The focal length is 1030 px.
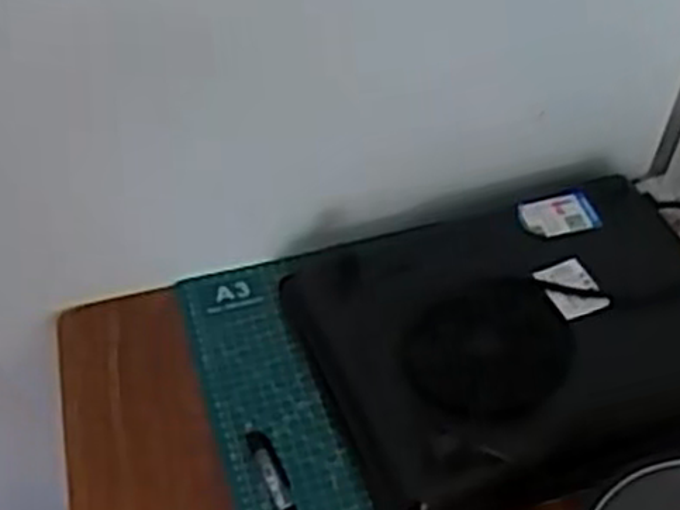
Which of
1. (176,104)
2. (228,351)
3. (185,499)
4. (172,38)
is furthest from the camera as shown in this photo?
(228,351)

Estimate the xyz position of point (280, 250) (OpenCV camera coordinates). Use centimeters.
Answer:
(-5.1, -0.4, 90.9)

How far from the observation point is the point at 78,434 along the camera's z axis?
2.718ft

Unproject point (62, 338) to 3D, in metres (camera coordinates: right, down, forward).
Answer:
(-0.233, 0.071, 0.888)

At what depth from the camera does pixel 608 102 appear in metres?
0.86

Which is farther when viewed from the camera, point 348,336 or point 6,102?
point 348,336

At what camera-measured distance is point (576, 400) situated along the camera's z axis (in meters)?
0.73

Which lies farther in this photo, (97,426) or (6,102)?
(97,426)

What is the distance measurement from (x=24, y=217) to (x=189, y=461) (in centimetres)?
23.7

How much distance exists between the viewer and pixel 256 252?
0.90 meters

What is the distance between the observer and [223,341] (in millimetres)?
862

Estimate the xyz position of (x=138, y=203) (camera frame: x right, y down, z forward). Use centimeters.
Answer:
(-15.6, -3.9, 82.4)

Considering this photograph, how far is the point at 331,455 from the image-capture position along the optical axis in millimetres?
778

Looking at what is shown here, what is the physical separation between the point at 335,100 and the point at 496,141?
17.4 centimetres

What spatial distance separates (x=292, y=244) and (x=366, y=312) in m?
0.11

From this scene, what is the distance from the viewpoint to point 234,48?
0.63m

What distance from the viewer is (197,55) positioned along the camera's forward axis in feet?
2.07

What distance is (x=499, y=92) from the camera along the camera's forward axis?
2.608 feet

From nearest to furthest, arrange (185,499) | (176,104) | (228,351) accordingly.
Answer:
1. (176,104)
2. (185,499)
3. (228,351)

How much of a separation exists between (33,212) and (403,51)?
333 mm

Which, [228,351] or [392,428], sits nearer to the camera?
[392,428]

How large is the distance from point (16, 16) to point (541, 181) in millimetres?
478

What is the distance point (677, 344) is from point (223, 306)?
14.96 inches
